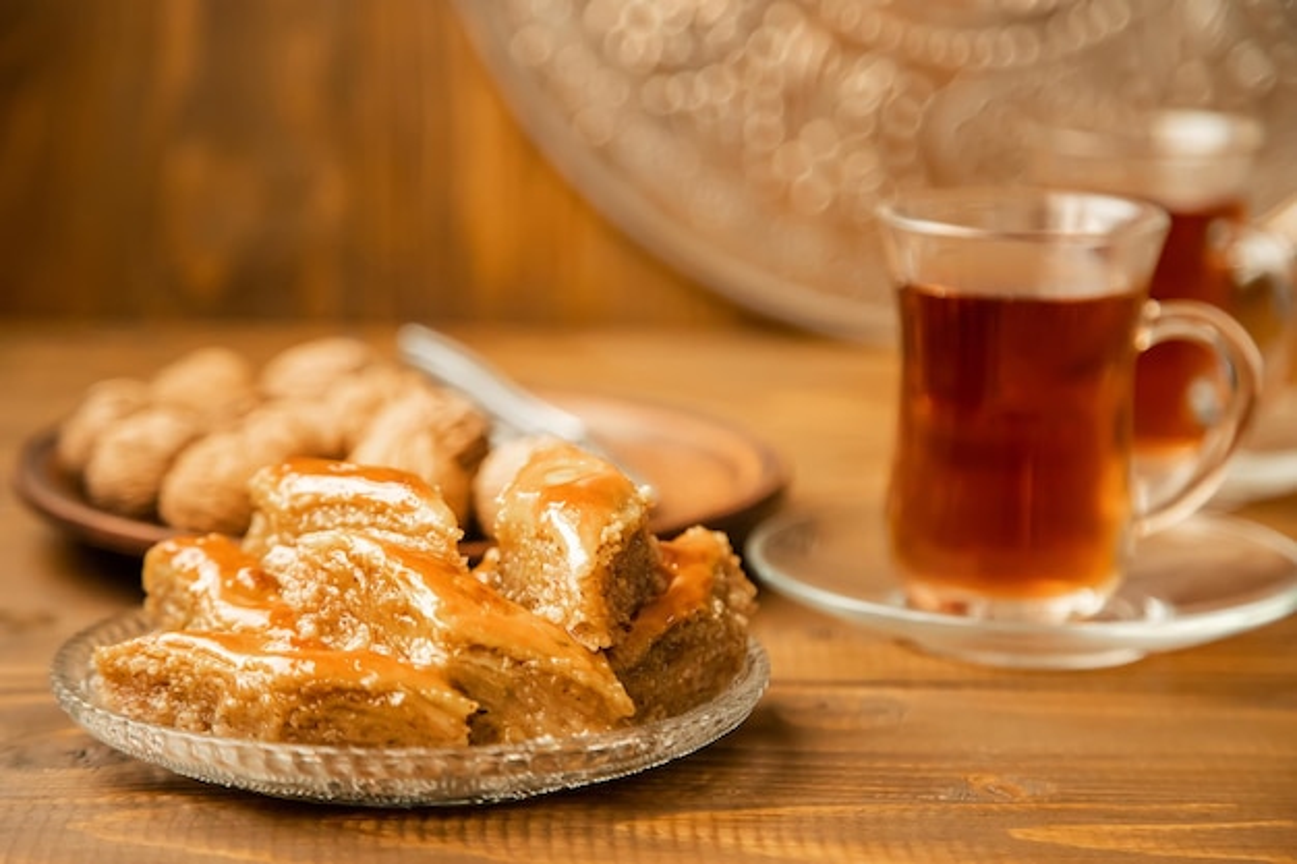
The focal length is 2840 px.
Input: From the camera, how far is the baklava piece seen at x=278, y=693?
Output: about 50.6 centimetres
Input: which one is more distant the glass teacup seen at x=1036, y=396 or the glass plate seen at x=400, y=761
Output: the glass teacup
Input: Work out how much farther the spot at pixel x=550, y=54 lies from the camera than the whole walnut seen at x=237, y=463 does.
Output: about 31.3 centimetres
